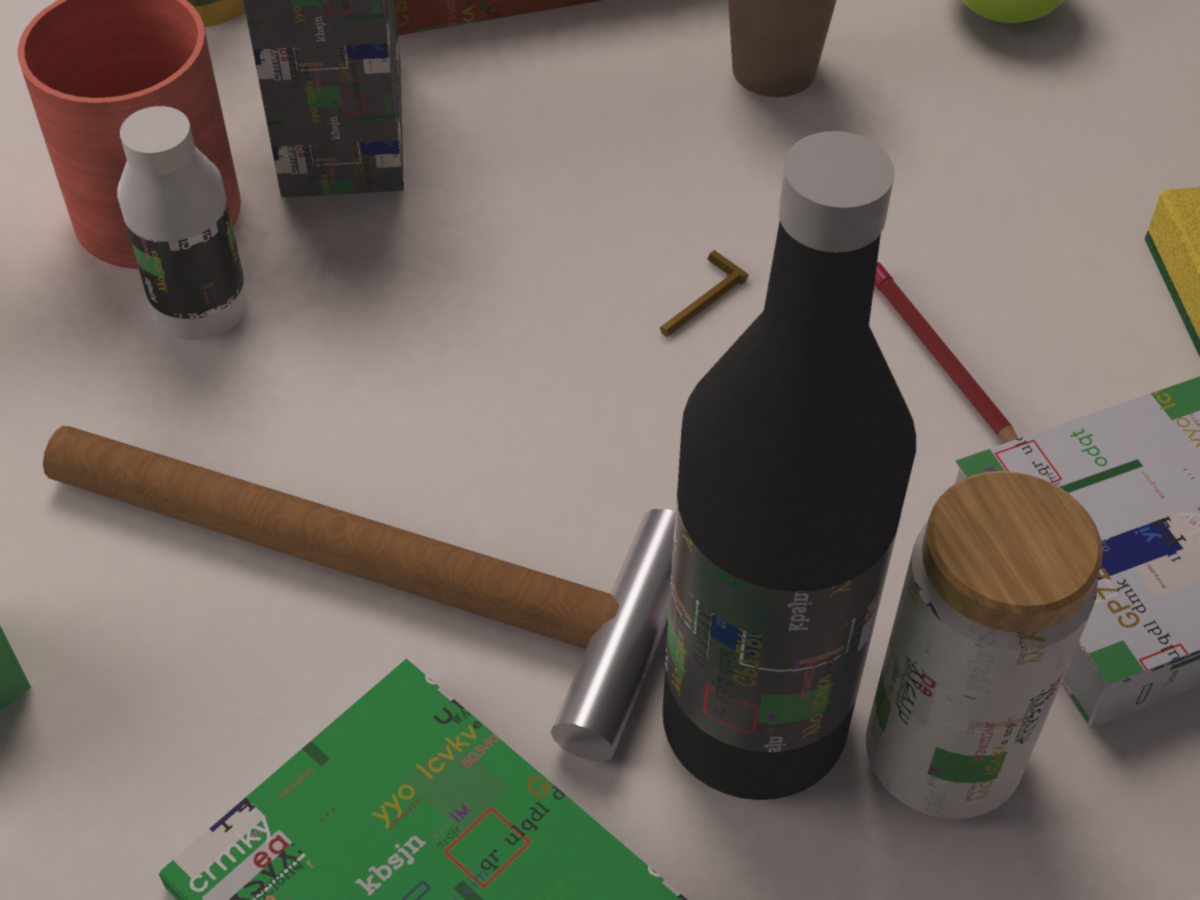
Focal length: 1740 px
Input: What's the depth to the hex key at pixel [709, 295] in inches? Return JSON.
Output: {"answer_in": 33}
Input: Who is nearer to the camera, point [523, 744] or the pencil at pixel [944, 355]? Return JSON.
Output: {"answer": "point [523, 744]"}
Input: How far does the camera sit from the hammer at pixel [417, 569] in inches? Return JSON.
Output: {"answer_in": 29}
